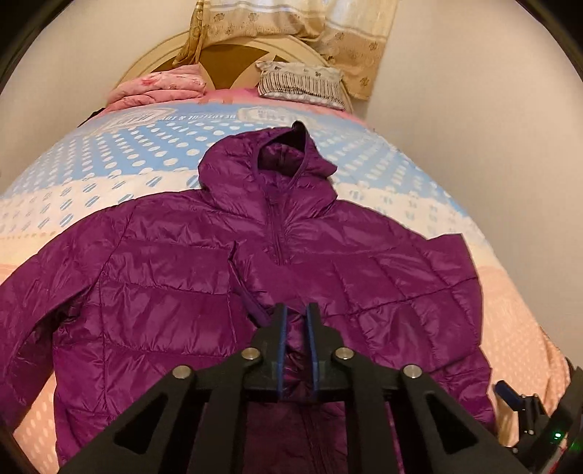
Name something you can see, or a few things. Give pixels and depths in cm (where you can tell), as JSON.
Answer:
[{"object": "headboard", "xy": [234, 55]}, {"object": "purple jacket", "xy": [255, 262], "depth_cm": 17.6}]

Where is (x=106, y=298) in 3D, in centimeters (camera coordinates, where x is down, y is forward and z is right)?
(4.3, 14.2, -16.6)

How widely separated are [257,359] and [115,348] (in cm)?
14.2

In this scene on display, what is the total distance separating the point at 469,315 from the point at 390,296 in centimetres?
9.9

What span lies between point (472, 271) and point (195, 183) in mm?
420

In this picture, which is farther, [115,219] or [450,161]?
[450,161]

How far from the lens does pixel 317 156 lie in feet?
1.243

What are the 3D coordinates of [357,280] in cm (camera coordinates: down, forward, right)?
(2.9, 20.9, 6.2)

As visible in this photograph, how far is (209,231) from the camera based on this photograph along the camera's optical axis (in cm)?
23.3

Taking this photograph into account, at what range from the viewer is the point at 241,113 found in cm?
69.7

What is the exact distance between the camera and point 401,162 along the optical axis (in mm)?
643

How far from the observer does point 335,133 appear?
70.5cm

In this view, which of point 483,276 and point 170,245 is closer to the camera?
point 170,245

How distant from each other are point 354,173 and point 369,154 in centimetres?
20.4

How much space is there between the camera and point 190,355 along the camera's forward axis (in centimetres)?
14.1

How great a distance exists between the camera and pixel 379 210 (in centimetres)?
37.8

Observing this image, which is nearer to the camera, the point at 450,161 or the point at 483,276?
the point at 483,276

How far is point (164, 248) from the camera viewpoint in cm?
20.0
